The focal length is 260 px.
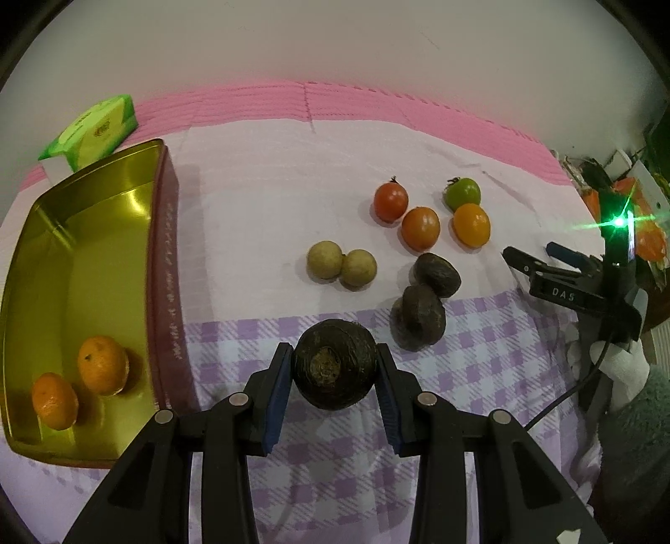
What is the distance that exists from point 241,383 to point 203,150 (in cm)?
23.4

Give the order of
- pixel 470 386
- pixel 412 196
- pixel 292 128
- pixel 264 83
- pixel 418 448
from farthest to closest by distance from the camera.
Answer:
pixel 264 83 → pixel 292 128 → pixel 412 196 → pixel 470 386 → pixel 418 448

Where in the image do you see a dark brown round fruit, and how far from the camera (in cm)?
(333,370), 10.0 cm

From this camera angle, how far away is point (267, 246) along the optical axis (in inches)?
7.14

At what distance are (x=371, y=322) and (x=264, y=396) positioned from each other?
102 millimetres

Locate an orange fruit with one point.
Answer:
(471, 224)

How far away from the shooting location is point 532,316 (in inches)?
7.00

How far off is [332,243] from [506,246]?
0.635ft

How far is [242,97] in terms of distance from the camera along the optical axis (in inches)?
11.35

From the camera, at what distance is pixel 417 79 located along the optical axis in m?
0.337

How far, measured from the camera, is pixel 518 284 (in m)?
0.194

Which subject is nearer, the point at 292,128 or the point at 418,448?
the point at 418,448

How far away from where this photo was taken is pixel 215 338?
0.477 ft

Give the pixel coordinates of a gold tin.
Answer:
(75, 234)

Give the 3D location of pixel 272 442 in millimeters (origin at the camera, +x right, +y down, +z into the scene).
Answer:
(-19, 50, 69)

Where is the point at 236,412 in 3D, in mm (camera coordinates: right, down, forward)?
(-30, 39, 68)

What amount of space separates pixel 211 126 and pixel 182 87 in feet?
0.579

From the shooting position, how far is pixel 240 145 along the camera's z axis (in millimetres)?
232

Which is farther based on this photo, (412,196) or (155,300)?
(412,196)

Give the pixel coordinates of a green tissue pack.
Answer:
(94, 130)

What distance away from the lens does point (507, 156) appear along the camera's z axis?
0.346m

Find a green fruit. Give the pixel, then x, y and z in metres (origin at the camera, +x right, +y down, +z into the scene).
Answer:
[463, 193], at (0.122, -0.086, 0.211)
